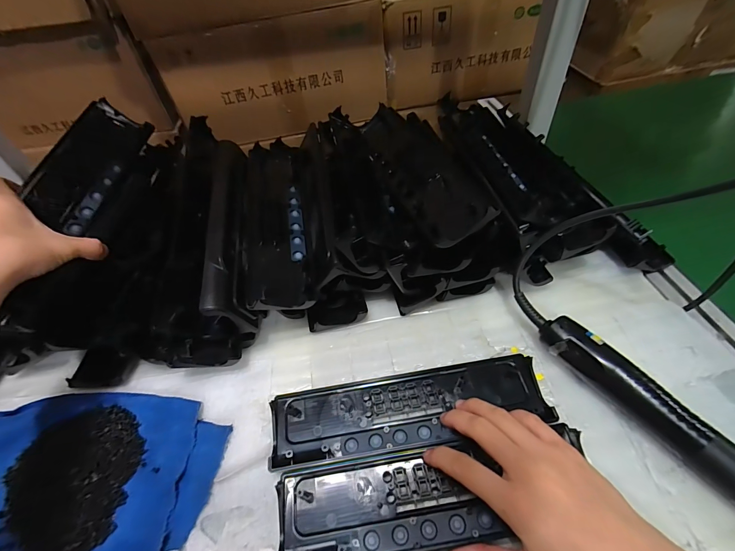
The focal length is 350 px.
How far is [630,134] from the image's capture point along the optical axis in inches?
36.44

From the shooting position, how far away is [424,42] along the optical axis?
0.892 m

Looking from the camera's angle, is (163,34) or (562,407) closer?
(562,407)

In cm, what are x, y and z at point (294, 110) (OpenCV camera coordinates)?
(-19.8, -44.7, 93.8)

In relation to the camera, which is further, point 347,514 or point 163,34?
point 163,34

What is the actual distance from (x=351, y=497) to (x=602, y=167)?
3.790ft

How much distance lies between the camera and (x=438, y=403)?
32.4cm

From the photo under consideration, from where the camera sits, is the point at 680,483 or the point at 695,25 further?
the point at 695,25

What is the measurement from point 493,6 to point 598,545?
1054 mm

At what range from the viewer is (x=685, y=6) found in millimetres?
929

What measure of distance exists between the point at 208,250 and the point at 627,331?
43.1cm

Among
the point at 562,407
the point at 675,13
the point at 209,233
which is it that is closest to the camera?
the point at 562,407

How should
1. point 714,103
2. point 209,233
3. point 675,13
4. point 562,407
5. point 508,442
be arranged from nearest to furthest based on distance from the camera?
point 508,442 → point 562,407 → point 209,233 → point 714,103 → point 675,13

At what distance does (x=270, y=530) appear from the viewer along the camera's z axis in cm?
27.3

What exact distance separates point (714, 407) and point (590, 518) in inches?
7.56

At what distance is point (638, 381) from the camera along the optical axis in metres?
0.291

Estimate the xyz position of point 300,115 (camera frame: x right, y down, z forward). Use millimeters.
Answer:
(-185, -442, 950)

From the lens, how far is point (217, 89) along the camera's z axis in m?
0.856

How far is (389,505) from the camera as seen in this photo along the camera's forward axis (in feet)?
0.899

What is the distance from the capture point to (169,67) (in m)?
0.786

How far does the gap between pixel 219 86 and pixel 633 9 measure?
1.105 meters

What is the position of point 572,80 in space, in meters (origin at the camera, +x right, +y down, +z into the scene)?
(0.673, -0.639, 1.134)

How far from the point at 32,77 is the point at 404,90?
1006 millimetres
